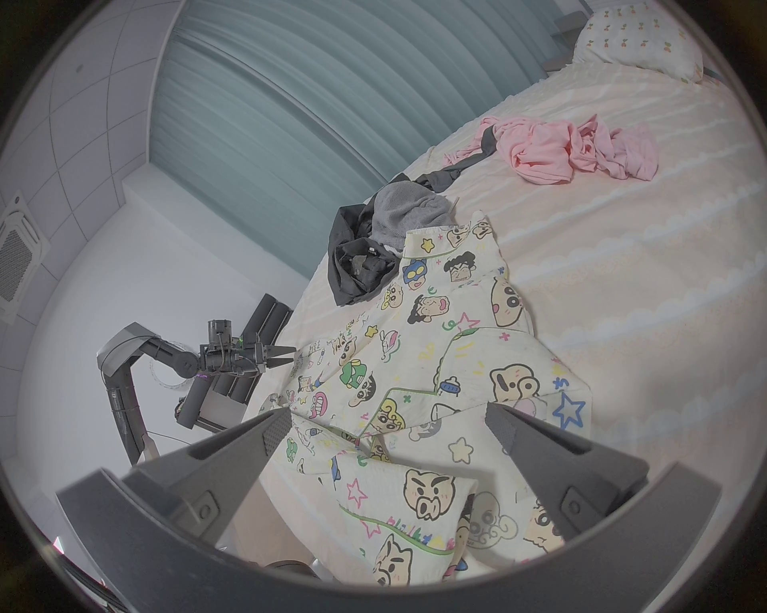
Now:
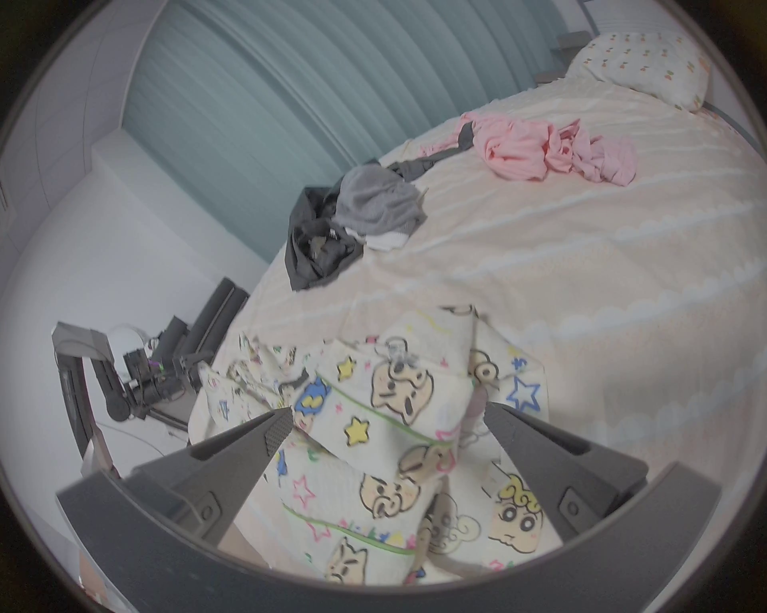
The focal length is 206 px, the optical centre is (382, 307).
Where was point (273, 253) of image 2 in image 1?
[312, 270]
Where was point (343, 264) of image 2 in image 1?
[385, 279]
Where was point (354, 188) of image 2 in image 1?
[388, 206]
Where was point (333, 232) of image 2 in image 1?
[372, 249]
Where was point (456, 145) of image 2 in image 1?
[479, 151]
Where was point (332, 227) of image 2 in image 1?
[371, 244]
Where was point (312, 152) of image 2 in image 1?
[339, 168]
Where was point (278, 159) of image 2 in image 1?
[306, 178]
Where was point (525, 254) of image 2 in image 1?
[559, 262]
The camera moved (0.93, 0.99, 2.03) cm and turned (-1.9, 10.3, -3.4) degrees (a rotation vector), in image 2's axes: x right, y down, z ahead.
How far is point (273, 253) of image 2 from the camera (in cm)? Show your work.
In image 1: (312, 270)
Lens distortion: too large to triangulate
Depth by eye ≈ 222.1 cm
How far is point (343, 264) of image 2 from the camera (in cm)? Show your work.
In image 1: (385, 279)
Lens distortion: small
Without the rotation = (385, 279) rotated by (1.9, -10.3, 3.4) degrees = (349, 271)
Disparity in y = 271 - 264 = 7 px, too small to triangulate
Depth by eye ≈ 37.6 cm
